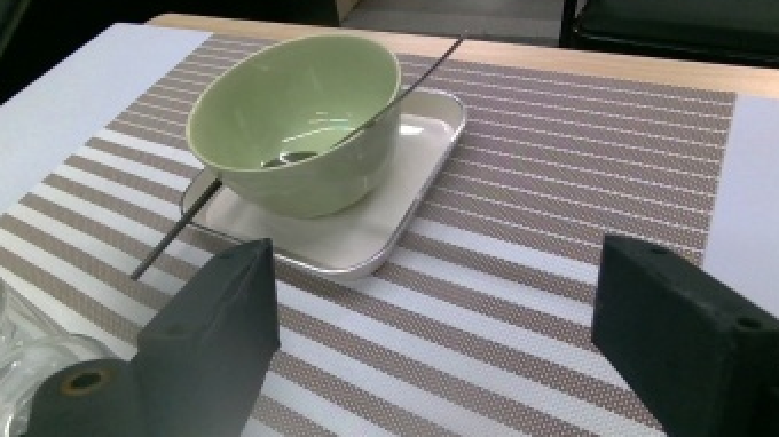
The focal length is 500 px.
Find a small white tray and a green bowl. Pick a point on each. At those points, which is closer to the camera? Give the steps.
Small white tray: at (337, 245), depth ≈ 28.0 cm
Green bowl: at (294, 97), depth ≈ 31.9 cm
Comparison: 28.0 < 31.9
Answer: small white tray
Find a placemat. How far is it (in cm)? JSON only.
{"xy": [445, 406], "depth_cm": 21.6}
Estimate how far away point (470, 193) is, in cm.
29.0
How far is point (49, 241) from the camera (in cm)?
33.9
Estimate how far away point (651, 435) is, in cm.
19.3
